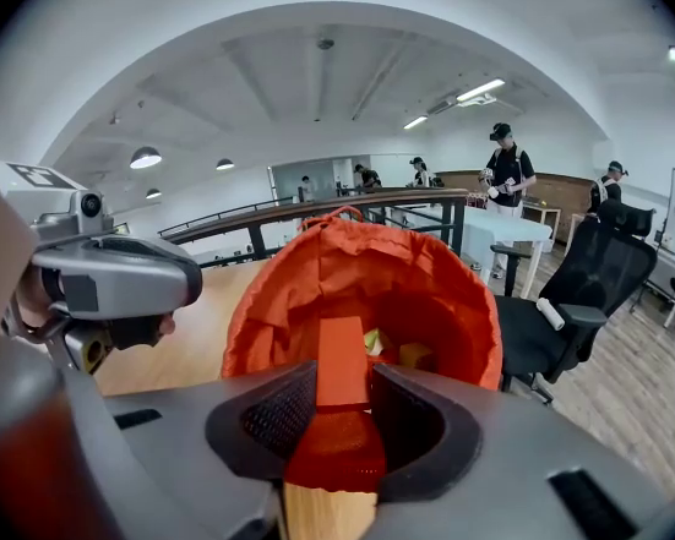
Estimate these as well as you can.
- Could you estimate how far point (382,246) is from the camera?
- 6.8 in
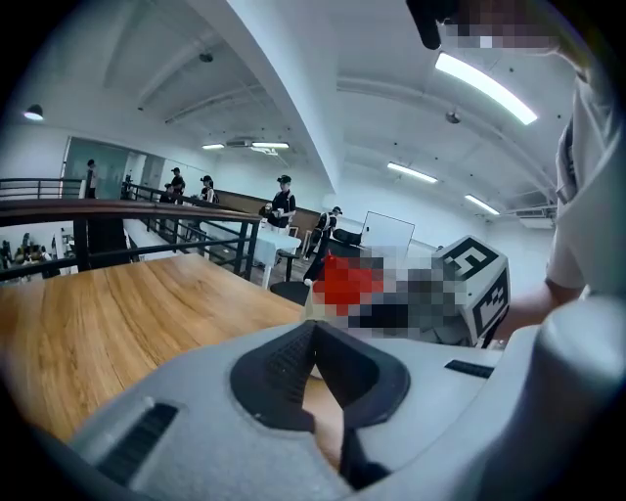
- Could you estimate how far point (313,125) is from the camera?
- 63.6 in
